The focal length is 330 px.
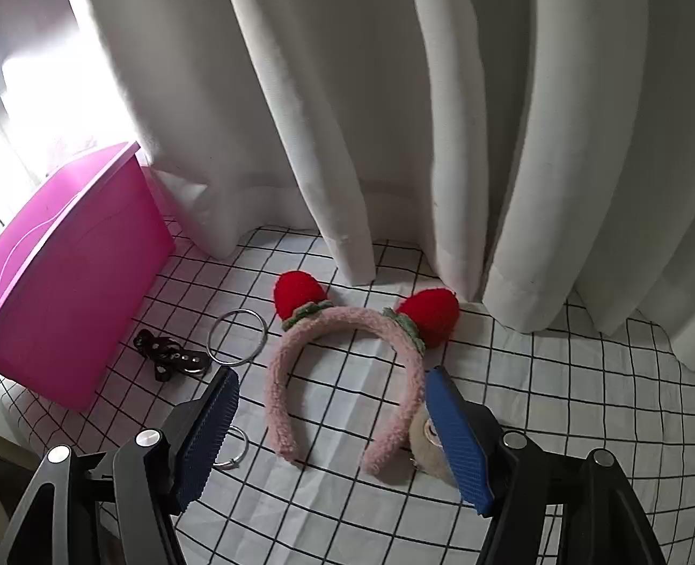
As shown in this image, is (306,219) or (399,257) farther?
(306,219)

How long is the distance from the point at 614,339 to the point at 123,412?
57.8cm

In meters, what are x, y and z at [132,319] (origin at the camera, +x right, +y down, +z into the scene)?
(-0.295, 0.049, 0.383)

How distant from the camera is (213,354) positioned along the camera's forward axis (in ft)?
1.113

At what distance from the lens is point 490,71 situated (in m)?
0.197

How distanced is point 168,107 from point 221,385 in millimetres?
318

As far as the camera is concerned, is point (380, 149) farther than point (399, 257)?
No

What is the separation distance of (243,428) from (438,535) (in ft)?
0.668

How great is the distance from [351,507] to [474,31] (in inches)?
14.09

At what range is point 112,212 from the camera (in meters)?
0.316

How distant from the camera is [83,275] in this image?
0.285 meters

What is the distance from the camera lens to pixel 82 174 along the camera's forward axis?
395 mm

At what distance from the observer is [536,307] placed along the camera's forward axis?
0.929ft

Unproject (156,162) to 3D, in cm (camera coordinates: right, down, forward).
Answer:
(-21.9, -14.2, 32.1)

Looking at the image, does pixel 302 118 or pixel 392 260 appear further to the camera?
pixel 392 260

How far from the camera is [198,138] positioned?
32.1 centimetres

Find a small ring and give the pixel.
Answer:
(236, 451)

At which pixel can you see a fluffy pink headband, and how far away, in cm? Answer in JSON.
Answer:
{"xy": [274, 392], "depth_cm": 28.0}

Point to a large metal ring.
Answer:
(236, 337)

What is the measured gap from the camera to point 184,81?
281 mm
